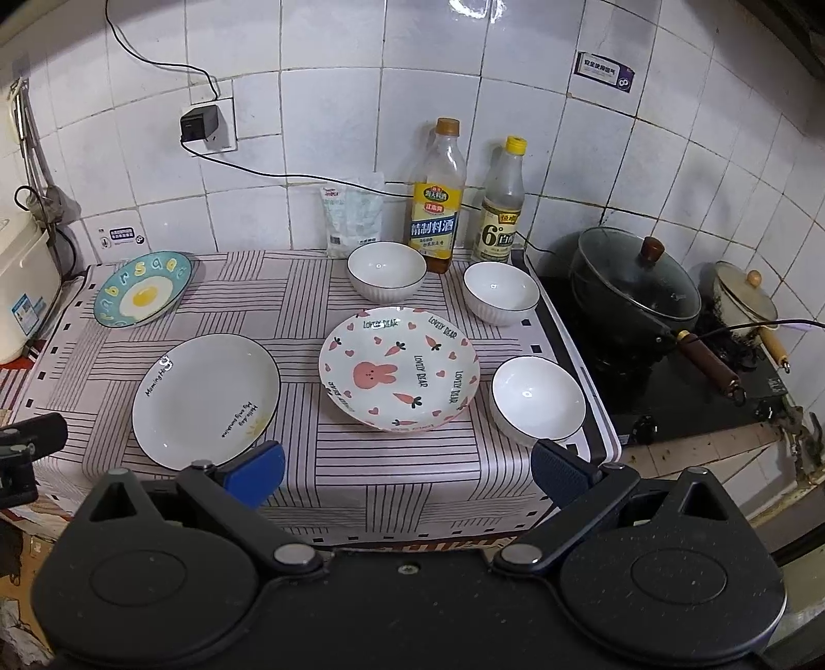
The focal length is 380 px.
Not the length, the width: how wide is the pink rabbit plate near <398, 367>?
approximately 20.0 cm
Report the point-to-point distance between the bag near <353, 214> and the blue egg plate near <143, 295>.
approximately 40.2 cm
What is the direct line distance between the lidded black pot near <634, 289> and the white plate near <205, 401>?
approximately 62.4 cm
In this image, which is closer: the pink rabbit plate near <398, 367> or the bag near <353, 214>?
the pink rabbit plate
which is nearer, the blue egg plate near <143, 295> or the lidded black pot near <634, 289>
the lidded black pot
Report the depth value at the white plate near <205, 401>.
approximately 43.0 cm
